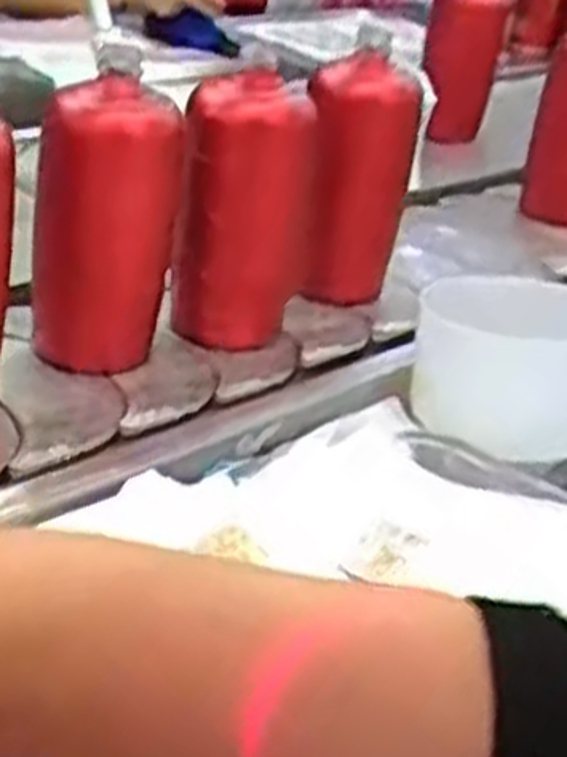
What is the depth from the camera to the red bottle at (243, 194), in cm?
85.6
